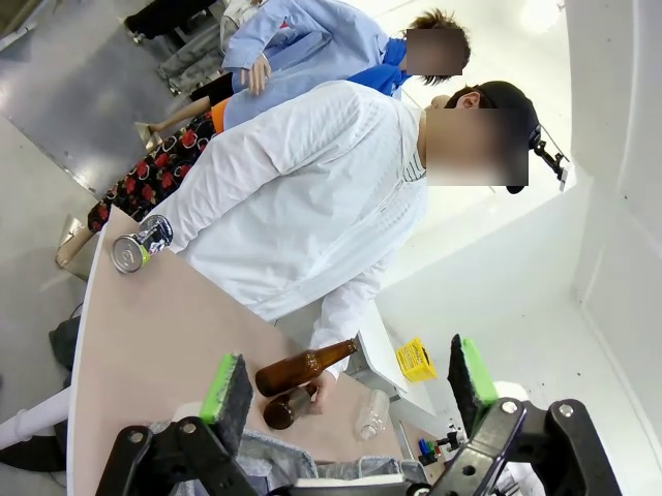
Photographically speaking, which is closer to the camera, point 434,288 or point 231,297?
point 231,297

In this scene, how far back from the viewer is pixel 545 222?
250.3 centimetres

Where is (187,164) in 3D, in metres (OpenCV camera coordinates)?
(-0.435, -0.269, 1.059)

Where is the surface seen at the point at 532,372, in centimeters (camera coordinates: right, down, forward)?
(203.0, 120.3, 329.2)

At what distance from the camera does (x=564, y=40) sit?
294.1cm

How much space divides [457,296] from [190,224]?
264.5 cm

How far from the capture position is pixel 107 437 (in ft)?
1.00

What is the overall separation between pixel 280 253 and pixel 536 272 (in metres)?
2.90

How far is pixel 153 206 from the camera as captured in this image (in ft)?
3.69

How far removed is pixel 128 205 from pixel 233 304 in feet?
2.34

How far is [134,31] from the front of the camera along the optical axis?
2.46 m

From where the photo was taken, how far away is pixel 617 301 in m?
2.55

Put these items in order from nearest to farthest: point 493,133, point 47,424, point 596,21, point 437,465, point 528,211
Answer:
point 47,424 → point 493,133 → point 596,21 → point 437,465 → point 528,211

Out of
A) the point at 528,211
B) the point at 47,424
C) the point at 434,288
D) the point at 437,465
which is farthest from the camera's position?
the point at 434,288

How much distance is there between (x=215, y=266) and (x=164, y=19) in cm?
286.3

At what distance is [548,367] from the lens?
3.23 metres

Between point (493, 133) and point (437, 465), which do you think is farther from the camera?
point (437, 465)

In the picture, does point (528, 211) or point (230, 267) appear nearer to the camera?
point (230, 267)

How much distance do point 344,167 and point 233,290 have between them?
336 mm

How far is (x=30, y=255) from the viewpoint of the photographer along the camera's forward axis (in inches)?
42.98

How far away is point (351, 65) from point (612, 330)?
3.47 metres

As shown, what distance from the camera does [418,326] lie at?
3121mm

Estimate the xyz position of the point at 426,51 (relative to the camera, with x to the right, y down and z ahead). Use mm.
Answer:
(289, -614, 999)
